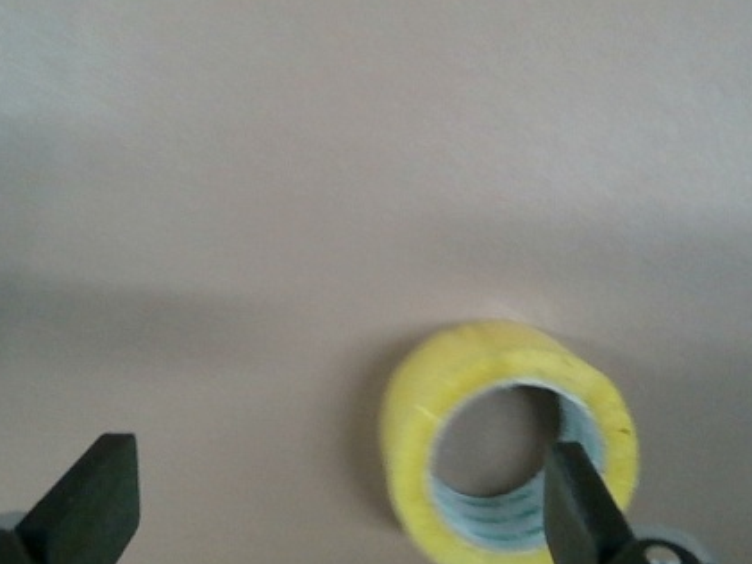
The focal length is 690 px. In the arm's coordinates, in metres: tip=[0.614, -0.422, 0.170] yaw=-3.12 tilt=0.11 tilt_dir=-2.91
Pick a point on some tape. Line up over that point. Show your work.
Tape: at (509, 477)
Going straight down, the gripper lands at: (326, 324)
Offset right in the picture ~ 0.090 m
Offset up in the picture ~ -0.083 m
Picture right, in the arm's axes = (cos(yaw), sin(yaw)) = (cos(-3.12), sin(-3.12)) = (-1.000, -0.022)
Picture up, in the arm's axes = (-sin(yaw), cos(yaw)) = (0.022, -1.000)
Move = offset right * picture right + offset up * picture up = 0.090 * (-1.000, -0.022) + (-0.083) * (0.022, -1.000) = (-0.092, 0.081) m
Goal = tip + move = (0.614, -0.422) + (-0.092, 0.081) = (0.522, -0.341) m
Distance to move = sqrt((-0.092)**2 + 0.081**2) = 0.123 m
Lined up already (within 0.02 m)? 0.123 >= 0.02, so no
